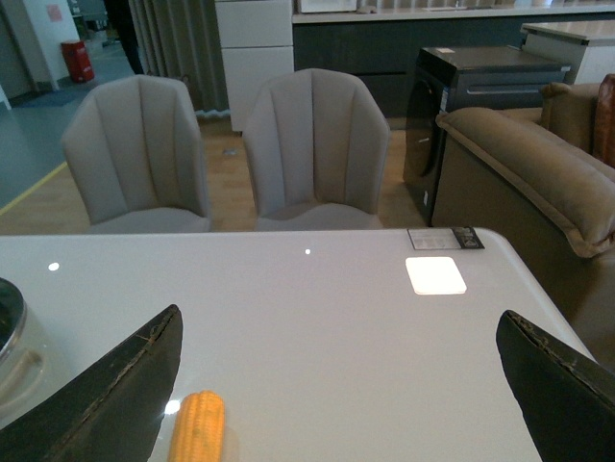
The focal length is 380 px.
<question>Does this frame include the cob? Reply YES or NO.</question>
<answer>YES</answer>
